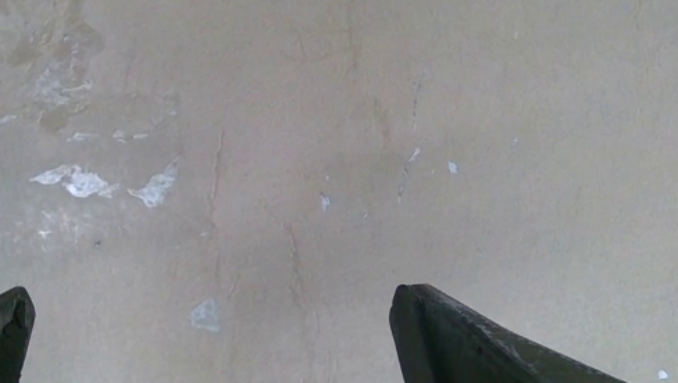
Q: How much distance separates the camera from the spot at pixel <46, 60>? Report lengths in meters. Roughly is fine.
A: 0.29m
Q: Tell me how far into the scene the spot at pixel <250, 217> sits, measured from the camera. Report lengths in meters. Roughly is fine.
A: 0.31m
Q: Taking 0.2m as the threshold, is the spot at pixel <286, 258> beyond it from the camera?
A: yes
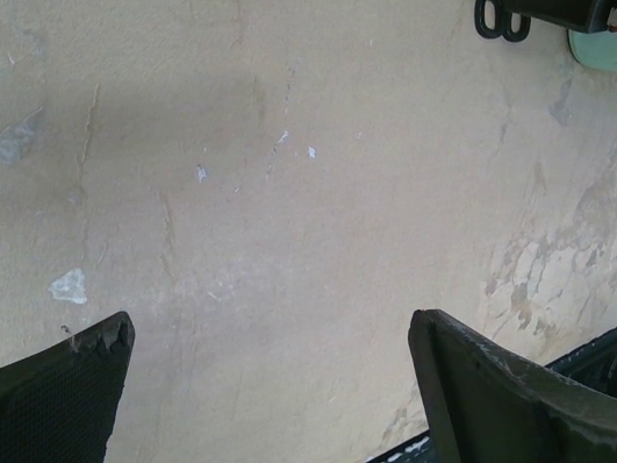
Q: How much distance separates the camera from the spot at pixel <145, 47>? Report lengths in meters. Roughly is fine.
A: 0.24m
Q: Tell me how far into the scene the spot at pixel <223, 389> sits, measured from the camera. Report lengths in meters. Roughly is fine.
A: 0.29m
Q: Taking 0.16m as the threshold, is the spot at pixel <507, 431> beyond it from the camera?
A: no
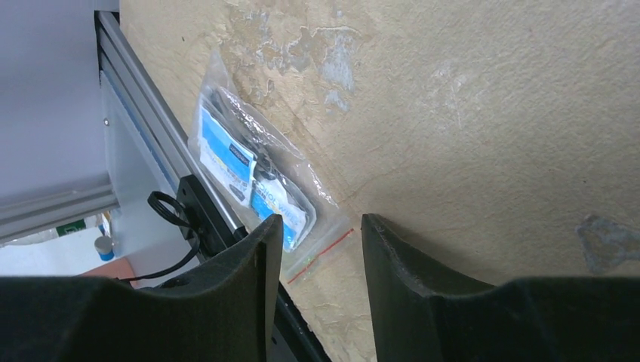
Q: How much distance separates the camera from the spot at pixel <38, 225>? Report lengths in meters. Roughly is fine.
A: 0.45m
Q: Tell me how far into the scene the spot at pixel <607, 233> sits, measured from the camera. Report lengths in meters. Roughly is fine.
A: 0.09m
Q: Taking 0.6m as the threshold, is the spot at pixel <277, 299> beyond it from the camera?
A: no
